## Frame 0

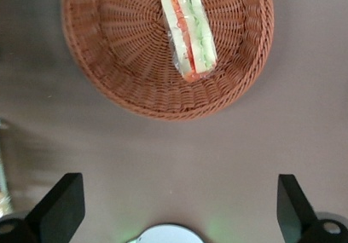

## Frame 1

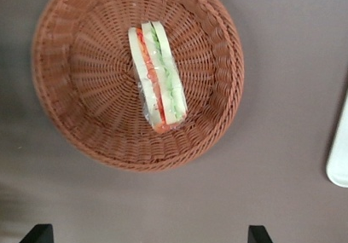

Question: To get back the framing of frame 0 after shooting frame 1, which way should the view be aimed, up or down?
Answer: down

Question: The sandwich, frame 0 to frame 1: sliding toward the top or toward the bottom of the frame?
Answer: toward the bottom

